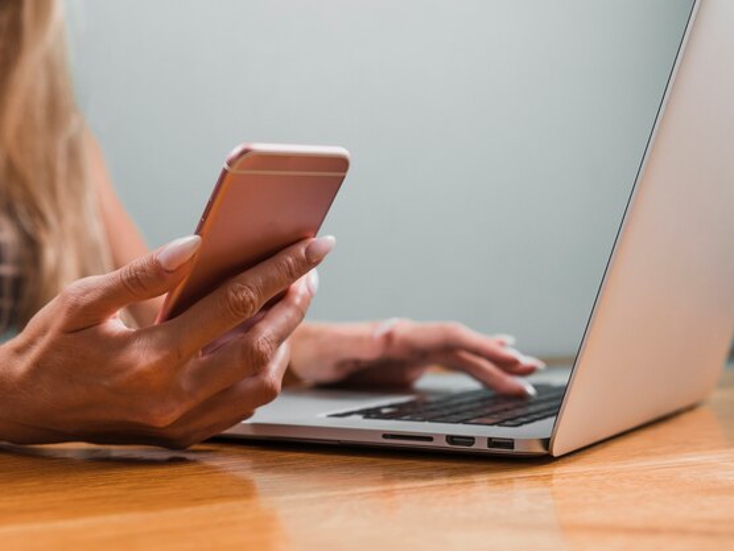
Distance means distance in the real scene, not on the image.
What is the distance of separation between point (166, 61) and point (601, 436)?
1377mm

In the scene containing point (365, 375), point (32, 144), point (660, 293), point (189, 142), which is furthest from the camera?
point (189, 142)

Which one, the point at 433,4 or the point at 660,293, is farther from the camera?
the point at 433,4

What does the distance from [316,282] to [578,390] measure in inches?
9.1

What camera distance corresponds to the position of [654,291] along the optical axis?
26.9 inches

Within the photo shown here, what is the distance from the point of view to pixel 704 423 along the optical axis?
0.89m

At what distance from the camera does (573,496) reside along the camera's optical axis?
56 centimetres

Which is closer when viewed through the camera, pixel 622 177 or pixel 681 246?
pixel 681 246

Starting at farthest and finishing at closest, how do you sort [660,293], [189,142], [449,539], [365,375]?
[189,142]
[365,375]
[660,293]
[449,539]

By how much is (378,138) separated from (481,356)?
99 centimetres

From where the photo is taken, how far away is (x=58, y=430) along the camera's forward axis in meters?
0.68

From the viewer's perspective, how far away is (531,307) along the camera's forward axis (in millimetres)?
2023

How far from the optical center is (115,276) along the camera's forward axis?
0.59 metres

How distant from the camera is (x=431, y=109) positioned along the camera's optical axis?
201 cm

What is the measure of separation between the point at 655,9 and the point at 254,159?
1.70 m

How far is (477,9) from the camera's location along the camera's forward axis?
2.06 meters

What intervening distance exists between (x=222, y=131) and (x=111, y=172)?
22cm

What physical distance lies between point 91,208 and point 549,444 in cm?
97

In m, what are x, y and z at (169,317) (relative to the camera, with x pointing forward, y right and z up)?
(0.66, -0.13, -0.03)

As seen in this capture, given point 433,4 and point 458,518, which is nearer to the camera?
point 458,518

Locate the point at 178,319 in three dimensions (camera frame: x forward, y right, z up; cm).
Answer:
(62, -12, -3)

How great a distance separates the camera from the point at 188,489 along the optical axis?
58cm

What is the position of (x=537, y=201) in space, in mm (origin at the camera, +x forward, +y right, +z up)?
(2055, 346, 150)
